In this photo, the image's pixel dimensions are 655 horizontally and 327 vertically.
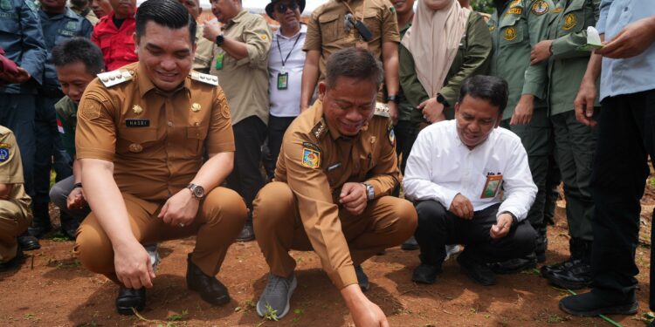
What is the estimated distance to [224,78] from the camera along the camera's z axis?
14.2 feet

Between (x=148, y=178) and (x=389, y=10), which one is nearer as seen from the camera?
(x=148, y=178)

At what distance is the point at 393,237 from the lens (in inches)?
114

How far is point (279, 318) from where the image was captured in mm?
2613

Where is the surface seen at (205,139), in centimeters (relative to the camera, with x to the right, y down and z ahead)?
(-71, -14, 298)

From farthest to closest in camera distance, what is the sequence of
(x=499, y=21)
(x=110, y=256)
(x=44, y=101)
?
1. (x=44, y=101)
2. (x=499, y=21)
3. (x=110, y=256)

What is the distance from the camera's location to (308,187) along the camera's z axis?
2492mm

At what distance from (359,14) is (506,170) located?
5.45 ft

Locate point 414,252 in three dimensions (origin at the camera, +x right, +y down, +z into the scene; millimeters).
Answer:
(642, 658, 3775)

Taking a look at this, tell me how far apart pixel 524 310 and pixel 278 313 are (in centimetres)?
133

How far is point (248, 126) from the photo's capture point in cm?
427

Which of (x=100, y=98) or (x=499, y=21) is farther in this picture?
(x=499, y=21)

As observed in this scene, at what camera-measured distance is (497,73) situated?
3764 millimetres

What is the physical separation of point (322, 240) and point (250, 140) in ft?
7.11

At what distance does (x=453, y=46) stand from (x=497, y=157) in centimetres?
104

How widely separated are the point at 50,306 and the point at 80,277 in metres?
0.48

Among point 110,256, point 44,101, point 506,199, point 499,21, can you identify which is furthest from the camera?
point 44,101

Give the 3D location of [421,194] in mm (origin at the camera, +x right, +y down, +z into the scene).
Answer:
(572, 192, 3117)

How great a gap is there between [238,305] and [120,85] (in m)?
1.32

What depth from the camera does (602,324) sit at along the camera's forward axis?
8.40ft

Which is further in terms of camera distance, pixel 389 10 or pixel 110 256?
pixel 389 10

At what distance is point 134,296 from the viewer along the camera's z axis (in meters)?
2.66

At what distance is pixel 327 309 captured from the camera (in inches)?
107
